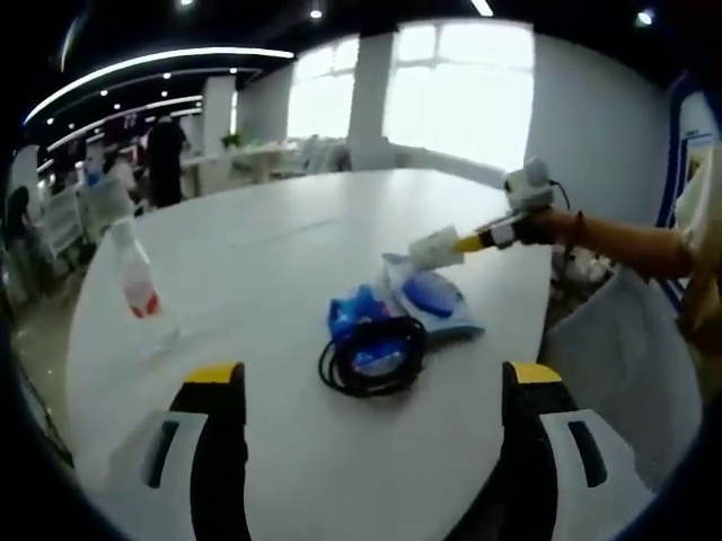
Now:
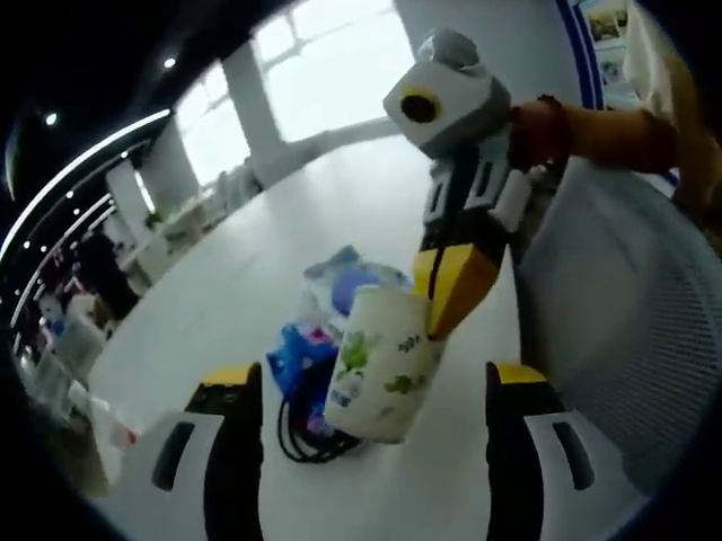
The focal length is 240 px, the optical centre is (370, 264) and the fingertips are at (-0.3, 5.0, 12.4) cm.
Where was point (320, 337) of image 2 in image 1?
[384, 307]
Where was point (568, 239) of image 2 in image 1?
[590, 321]
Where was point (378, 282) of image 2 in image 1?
[442, 292]
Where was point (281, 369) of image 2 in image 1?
[337, 317]
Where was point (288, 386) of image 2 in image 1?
[339, 332]
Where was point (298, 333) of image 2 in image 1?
[370, 294]
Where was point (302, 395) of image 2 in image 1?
[350, 343]
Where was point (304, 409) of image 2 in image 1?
[350, 353]
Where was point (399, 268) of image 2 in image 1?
[460, 290]
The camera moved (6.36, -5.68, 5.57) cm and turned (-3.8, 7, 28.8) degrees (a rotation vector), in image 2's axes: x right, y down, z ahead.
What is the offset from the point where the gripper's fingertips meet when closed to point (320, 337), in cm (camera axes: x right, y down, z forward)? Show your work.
Same point in image 1: (384, 307)
Lens distortion: small
With the camera's turn undone = (384, 307) rotated by (3.8, -7, -28.8) degrees = (371, 287)
Shift in x = 371 - 320 = 51 px
Pixels from centre = 371 - 370 = 1 px
Depth = (focal length * move right - pixels from centre * move ahead) / shift = (240 * 6.36 - 1 * 5.57) / 51 = (1526.4 - 5.57) / 51 = 1520.83 / 51 = 29.8 cm
Right of the camera: about -6.5 cm
Down from the camera: about 9.5 cm
From the fingertips = (right, down, depth) - fingertips = (-6.5, 9.5, 29.8) - (-0.3, 5.0, 12.4) = (-6.2, 4.5, 17.4) cm
Would the fingertips close on that exact spot? no
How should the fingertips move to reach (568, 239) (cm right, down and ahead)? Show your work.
Same point in image 1: (590, 321)
Lens distortion: too large to triangulate
Estimated depth: about 18.5 cm
Right of the camera: about 20.4 cm
Down from the camera: about -2.6 cm
From the fingertips = (right, down, depth) - fingertips = (20.4, -2.6, 18.5) - (-0.3, 5.0, 12.4) = (20.7, -7.6, 6.1) cm
Would the fingertips close on that exact spot? no
